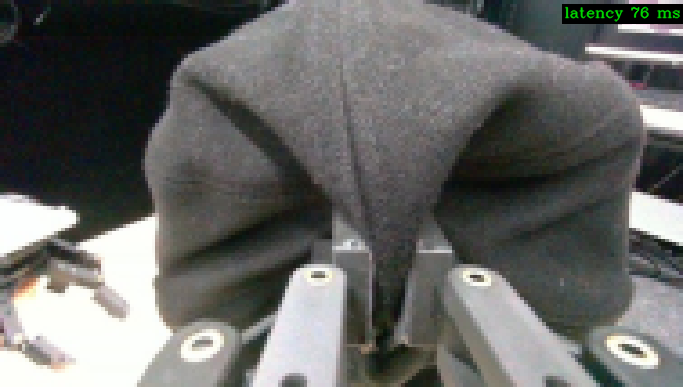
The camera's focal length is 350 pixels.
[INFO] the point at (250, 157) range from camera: 0.10 metres
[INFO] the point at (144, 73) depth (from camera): 0.89 metres
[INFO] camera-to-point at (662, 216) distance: 1.47 metres
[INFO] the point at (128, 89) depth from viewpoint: 0.88 metres
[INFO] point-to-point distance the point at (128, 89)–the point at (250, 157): 0.97 metres
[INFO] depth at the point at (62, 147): 0.82 metres
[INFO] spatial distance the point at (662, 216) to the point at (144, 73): 2.01 metres
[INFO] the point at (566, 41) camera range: 1.26 metres
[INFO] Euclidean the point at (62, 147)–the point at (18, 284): 0.66 metres
